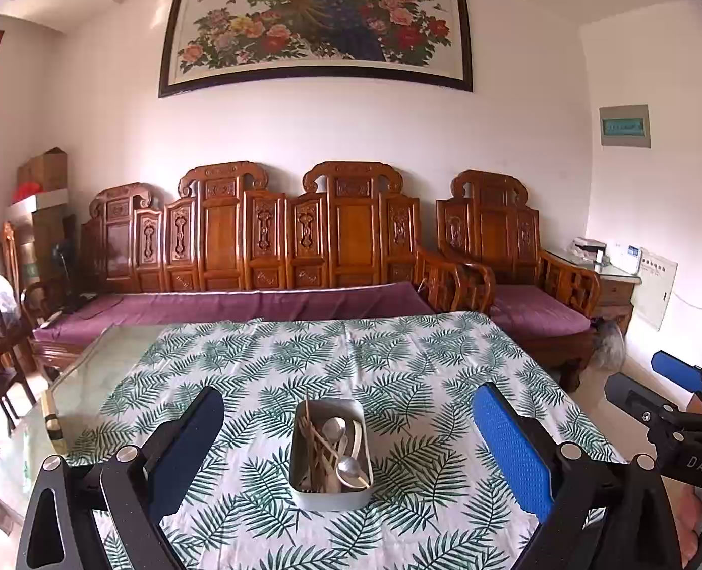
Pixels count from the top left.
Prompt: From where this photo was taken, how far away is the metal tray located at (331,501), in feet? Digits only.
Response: 1.2

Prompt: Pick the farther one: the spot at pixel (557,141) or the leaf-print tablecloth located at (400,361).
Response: spot at pixel (557,141)

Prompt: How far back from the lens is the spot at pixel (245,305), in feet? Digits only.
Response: 4.5

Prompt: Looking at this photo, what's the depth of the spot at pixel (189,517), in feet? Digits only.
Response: 1.1

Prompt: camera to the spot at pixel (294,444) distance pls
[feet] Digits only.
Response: 1.5

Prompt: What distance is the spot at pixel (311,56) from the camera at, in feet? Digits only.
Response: 4.4

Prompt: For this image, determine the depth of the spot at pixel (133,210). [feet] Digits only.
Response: 4.8

